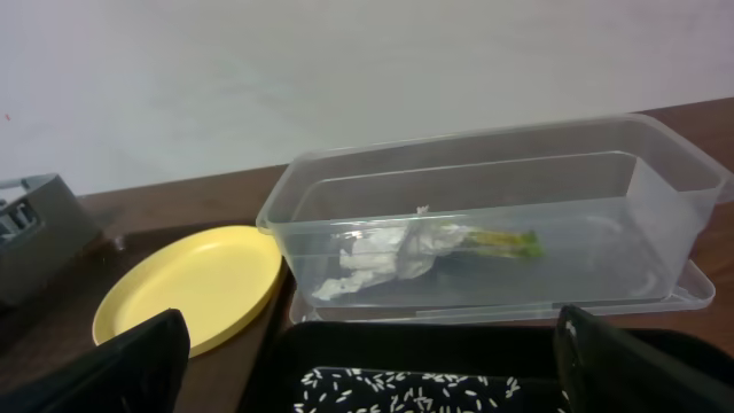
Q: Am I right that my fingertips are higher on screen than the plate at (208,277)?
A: no
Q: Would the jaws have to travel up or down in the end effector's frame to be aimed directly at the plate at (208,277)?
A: down
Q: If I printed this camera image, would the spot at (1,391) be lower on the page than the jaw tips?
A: yes
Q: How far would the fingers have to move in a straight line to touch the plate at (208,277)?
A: 35.4 cm
